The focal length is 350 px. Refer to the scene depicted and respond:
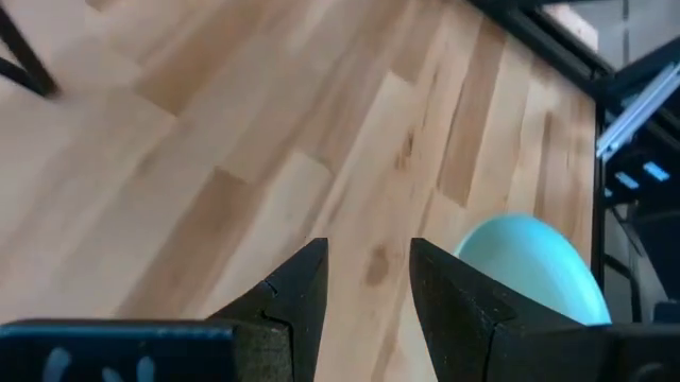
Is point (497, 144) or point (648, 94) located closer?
point (497, 144)

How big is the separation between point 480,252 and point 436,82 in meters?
0.199

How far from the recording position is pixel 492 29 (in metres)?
0.485

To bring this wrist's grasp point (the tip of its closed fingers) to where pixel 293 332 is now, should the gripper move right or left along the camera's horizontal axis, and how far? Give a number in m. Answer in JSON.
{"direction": "left", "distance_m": 0.018}

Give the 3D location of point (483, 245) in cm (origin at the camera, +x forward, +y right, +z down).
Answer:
(33.2, 13.7, 5.0)

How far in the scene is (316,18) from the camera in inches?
13.92

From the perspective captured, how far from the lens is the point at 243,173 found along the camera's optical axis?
270 millimetres

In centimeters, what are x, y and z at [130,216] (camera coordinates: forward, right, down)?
(22.8, -14.2, 1.6)

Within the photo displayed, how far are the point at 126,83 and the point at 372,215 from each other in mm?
220

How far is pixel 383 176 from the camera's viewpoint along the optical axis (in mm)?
323

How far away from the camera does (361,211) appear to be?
11.88 inches

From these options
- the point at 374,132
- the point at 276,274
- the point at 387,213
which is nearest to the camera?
the point at 276,274

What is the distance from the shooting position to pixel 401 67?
38.2 centimetres

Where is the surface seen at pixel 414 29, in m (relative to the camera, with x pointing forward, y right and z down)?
(0.415, 0.088, -0.200)

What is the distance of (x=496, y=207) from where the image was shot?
372mm

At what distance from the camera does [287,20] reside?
337 mm

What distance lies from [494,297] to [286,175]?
231 mm

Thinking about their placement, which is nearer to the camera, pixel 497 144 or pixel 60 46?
pixel 60 46

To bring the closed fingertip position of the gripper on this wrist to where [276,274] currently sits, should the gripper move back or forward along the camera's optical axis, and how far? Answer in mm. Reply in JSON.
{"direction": "back", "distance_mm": 31}

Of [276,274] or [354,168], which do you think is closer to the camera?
[276,274]

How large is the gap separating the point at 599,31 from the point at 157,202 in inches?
29.08

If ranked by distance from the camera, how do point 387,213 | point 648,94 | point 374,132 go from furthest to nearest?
point 648,94 → point 374,132 → point 387,213

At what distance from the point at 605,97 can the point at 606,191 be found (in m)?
0.157

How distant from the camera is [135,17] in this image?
274 millimetres

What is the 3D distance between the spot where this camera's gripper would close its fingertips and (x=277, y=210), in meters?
0.173

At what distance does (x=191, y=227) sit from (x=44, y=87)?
0.427ft

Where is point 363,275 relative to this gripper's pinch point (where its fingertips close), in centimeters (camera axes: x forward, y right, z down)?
(17.3, 0.8, 4.8)
